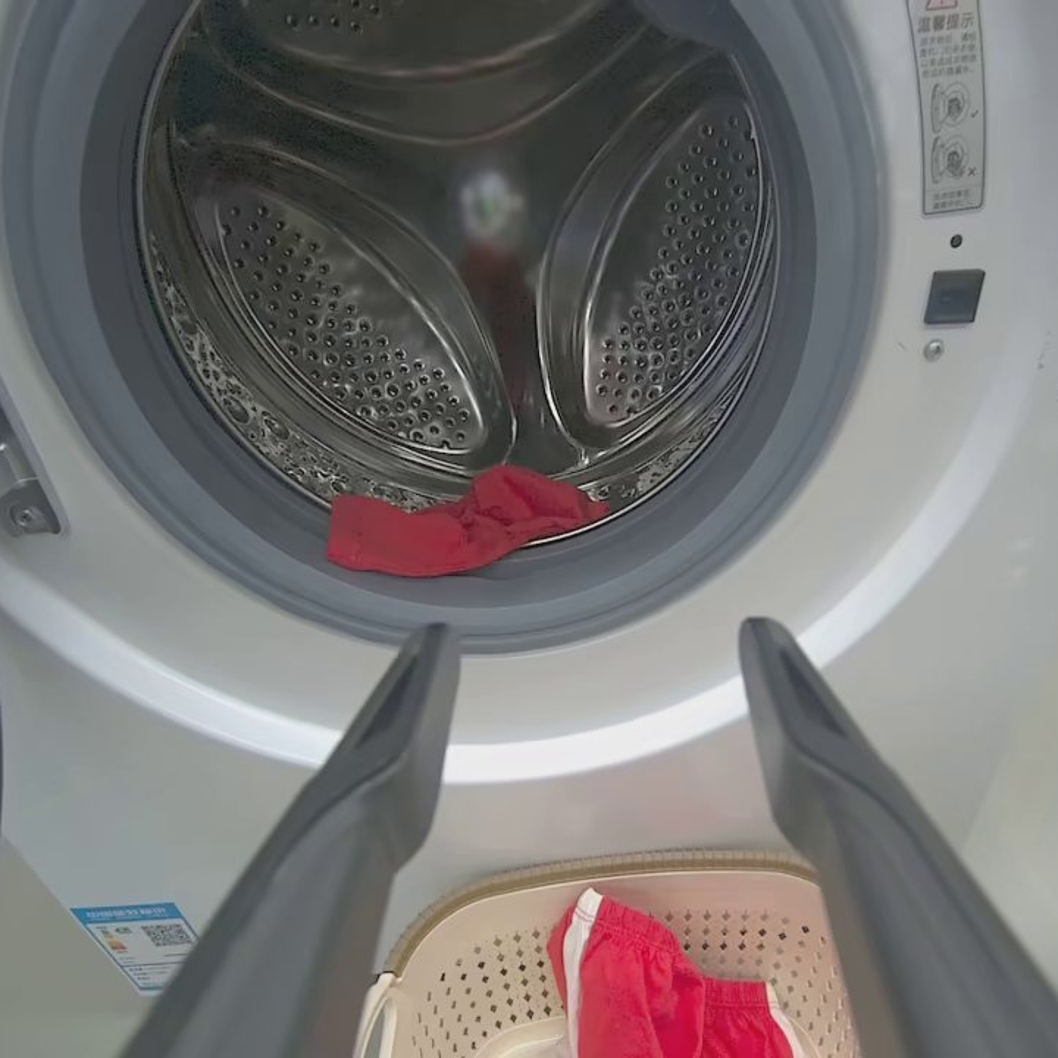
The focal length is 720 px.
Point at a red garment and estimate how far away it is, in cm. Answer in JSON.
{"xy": [445, 545], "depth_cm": 34.8}
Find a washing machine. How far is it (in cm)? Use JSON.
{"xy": [138, 269], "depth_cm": 30.0}
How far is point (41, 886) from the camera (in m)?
0.413
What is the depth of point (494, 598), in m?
0.351
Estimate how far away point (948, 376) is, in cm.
30.2
